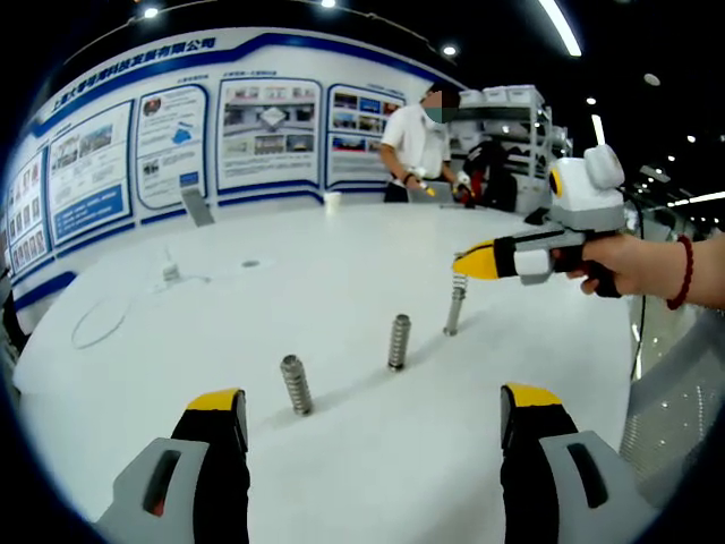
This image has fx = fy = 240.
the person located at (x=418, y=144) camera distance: 53.2 in
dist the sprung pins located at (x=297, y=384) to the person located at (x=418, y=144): 61.6 in
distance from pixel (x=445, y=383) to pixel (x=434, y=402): 1.0 in
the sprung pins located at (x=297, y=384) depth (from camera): 5.9 in
